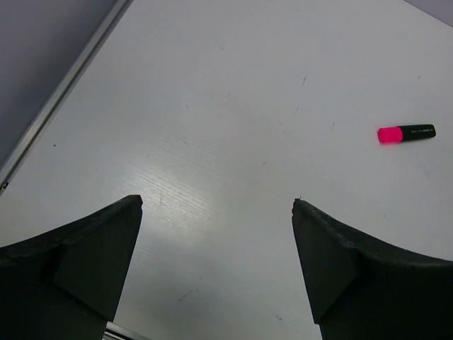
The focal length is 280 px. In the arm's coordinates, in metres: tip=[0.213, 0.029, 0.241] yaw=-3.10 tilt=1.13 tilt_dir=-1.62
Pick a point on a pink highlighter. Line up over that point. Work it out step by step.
Pink highlighter: pixel (391, 134)
Spot straight below the gripper: (188, 225)
Error right in the picture ~ 0.312 m
Error up in the picture ~ 0.144 m
Picture right, in the arm's axes = (cos(yaw), sin(yaw)) = (cos(-3.10), sin(-3.10)) = (-0.999, -0.042)
Picture up, in the arm's axes = (-sin(yaw), cos(yaw)) = (0.042, -0.999)
Move = error right * picture right + error up * picture up = 0.312 * (-0.999, -0.042) + 0.144 * (0.042, -0.999) = (-0.306, -0.157) m
Target = tip + move = (0.213, 0.029) + (-0.306, -0.157) = (-0.093, -0.128) m
Distance to move = sqrt((-0.306)**2 + (-0.157)**2) = 0.344 m
Lined up before the move (within 0.02 m)? 0.344 >= 0.02, so no
